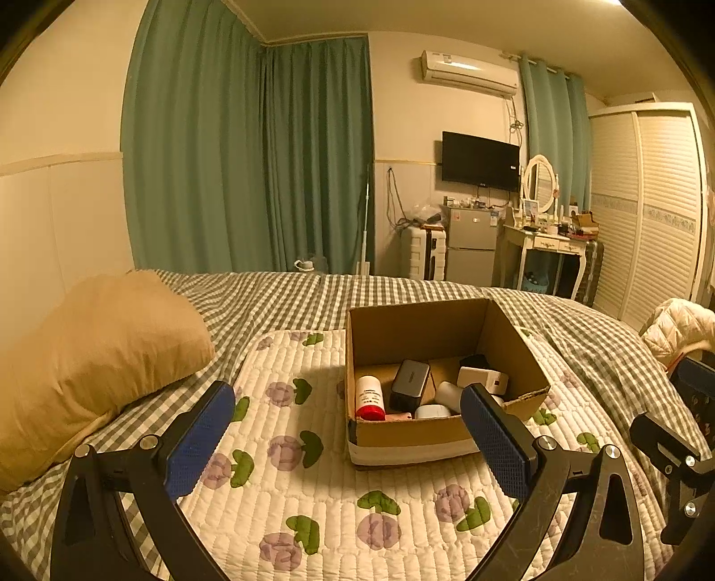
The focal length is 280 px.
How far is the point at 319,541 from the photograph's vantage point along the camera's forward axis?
0.19 meters

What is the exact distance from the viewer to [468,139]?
71.54 inches

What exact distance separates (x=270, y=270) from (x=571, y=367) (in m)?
2.36

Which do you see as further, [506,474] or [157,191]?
[157,191]

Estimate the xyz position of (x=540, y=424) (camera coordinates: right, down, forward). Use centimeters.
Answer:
(26.6, 16.2, 28.2)

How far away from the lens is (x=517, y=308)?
56.2 centimetres

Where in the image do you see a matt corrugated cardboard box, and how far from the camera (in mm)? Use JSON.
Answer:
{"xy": [440, 435], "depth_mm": 233}

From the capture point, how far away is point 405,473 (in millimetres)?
274

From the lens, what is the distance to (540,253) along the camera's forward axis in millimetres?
2028

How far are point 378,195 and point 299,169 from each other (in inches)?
28.64

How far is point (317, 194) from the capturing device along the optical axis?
2.24 meters

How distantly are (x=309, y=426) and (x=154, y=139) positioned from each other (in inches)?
49.36

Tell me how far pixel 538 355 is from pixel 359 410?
344 millimetres

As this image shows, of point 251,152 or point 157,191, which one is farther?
point 251,152

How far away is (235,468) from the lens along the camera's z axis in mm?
249

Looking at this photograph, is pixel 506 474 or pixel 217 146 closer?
pixel 506 474

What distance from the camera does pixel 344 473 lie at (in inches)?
10.68

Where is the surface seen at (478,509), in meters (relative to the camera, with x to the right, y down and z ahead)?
(0.146, 0.224, 0.215)
